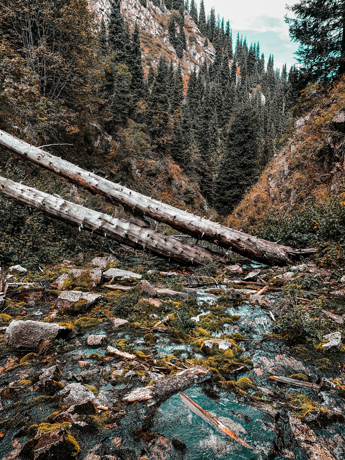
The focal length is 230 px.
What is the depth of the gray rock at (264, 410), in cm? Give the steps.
Edge pixels: (248, 402), (277, 420)
Actual span ~ 36.3 cm
Span in pixels = sqrt((277 - 248)**2 + (420 - 402)**2) = 34 px
Depth = focal length * actual span / span in pixels = 230 * 36.3 / 34 = 245.6 cm
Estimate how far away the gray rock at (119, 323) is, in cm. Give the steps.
Edge pixels: (111, 322), (128, 322)
Actual span ~ 32.5 cm
Span in pixels = 128 - 111 = 17 px
Depth = focal length * actual span / span in pixels = 230 * 32.5 / 17 = 439.7 cm
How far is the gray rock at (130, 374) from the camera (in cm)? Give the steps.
Edge pixels: (123, 376), (135, 371)
Actual span ~ 15.6 cm
Span in pixels = sqrt((135 - 123)**2 + (376 - 371)**2) = 13 px
Depth = focal length * actual span / span in pixels = 230 * 15.6 / 13 = 276.0 cm
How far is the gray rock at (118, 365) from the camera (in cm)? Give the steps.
Edge pixels: (111, 367), (125, 363)
Actual span ~ 19.0 cm
Span in pixels = sqrt((125 - 111)**2 + (367 - 363)**2) = 15 px
Depth = focal length * actual span / span in pixels = 230 * 19.0 / 15 = 291.3 cm
